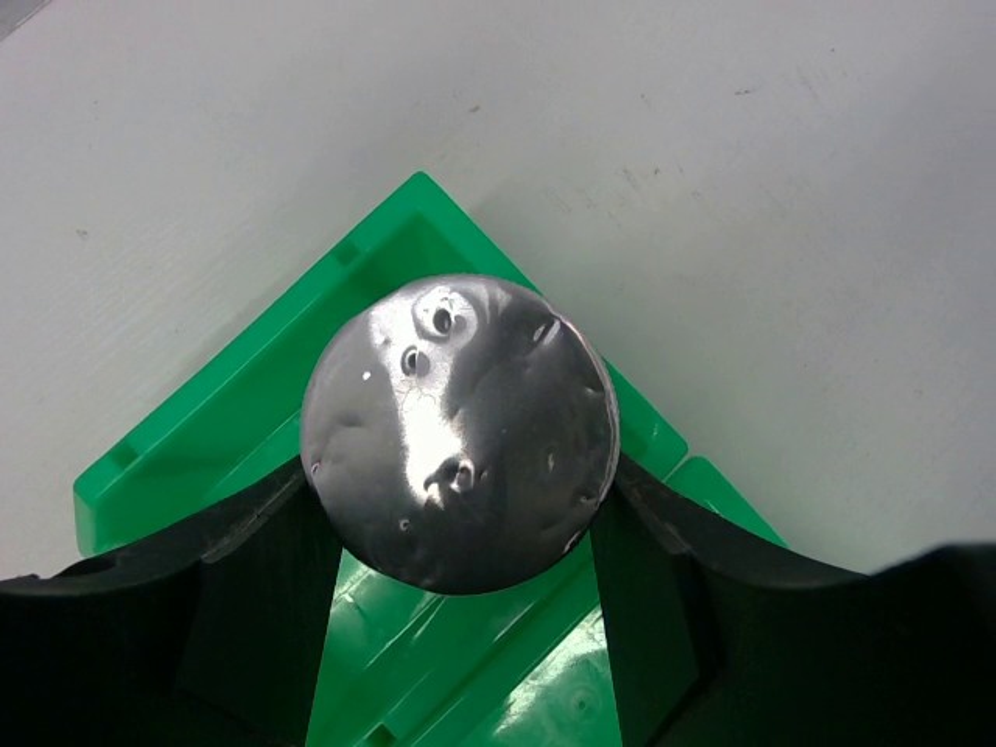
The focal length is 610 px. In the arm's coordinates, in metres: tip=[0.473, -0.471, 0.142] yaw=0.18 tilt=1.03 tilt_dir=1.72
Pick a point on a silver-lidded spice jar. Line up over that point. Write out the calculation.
Silver-lidded spice jar: pixel (461, 433)
Where the gripper would land: (469, 452)
Error right in the picture ~ -0.003 m
Error up in the picture ~ 0.003 m
Picture right, in the arm's axes = (cos(yaw), sin(yaw)) = (cos(0.18), sin(0.18)) = (0.984, 0.179)
Picture up, in the arm's axes = (-sin(yaw), cos(yaw)) = (-0.179, 0.984)
Move = error right * picture right + error up * picture up = -0.003 * (0.984, 0.179) + 0.003 * (-0.179, 0.984) = (-0.003, 0.002) m
New position = tip + move = (0.473, -0.471) + (-0.003, 0.002) = (0.470, -0.469) m
Length of the move = sqrt((-0.003)**2 + 0.002**2) = 0.004 m
Lined up to begin with (within 0.02 m)? 0.004 < 0.02, so yes
